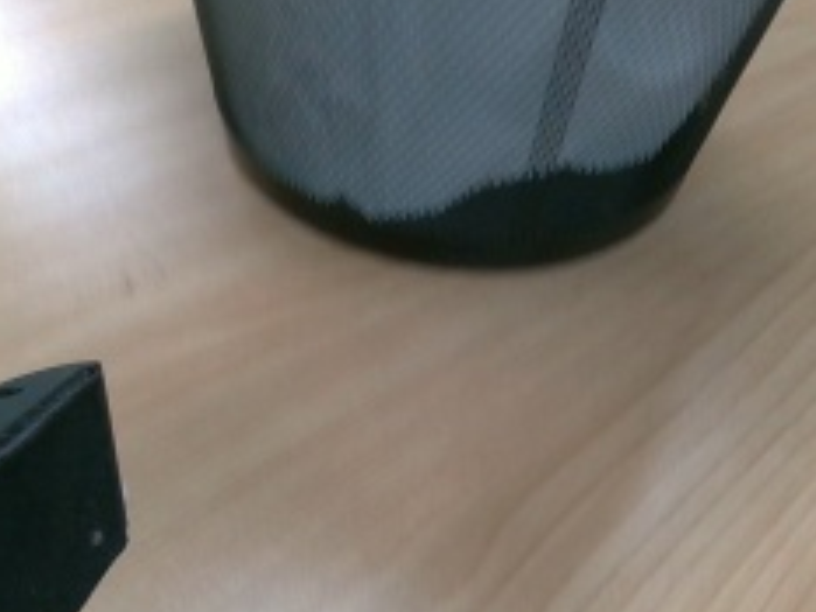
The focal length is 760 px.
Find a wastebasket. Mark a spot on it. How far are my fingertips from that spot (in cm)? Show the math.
Where the fingertips would meet: at (512, 412), depth: about 11.2 cm
Wastebasket: at (492, 99), depth: about 20.9 cm
Ahead = object depth - fingertip depth = 20.9 - 11.2 = 9.7 cm
Right of the fingertips: about 0.3 cm
Down from the fingertips: about -8.4 cm
Straight-line distance = sqrt(ahead^2 + right^2 + down^2) = sqrt(9.7^2 + 0.3^2 + (-8.4)^2) = 12.8 cm
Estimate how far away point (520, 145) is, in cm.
22.1
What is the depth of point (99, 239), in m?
0.250
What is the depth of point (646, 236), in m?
0.280
